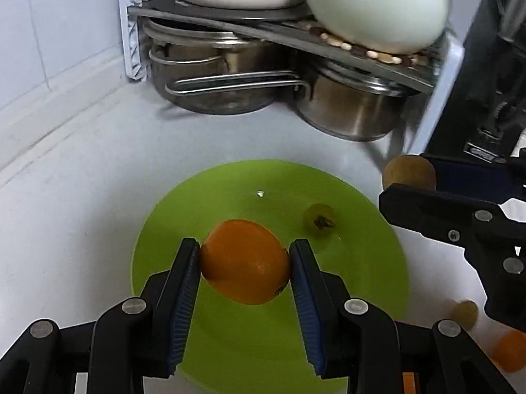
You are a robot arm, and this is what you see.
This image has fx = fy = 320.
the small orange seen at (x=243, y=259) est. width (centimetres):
3.4
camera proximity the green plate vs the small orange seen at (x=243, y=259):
small orange
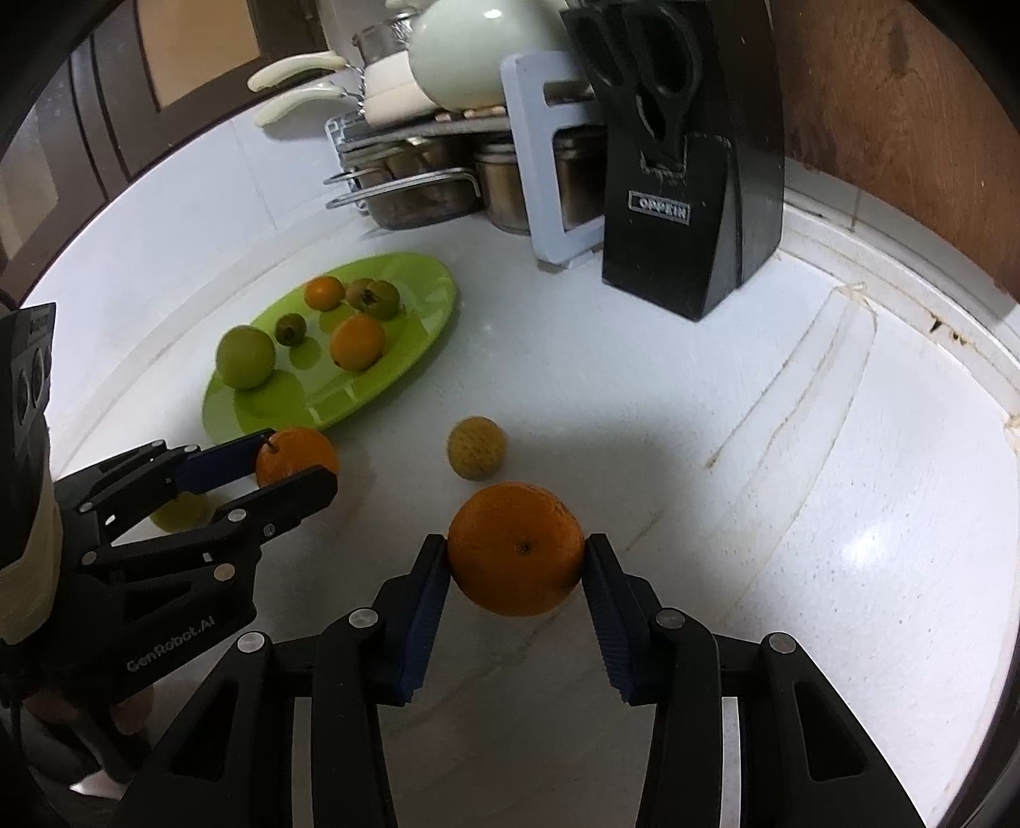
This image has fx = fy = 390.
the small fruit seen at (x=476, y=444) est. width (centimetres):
2.5
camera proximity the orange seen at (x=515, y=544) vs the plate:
orange
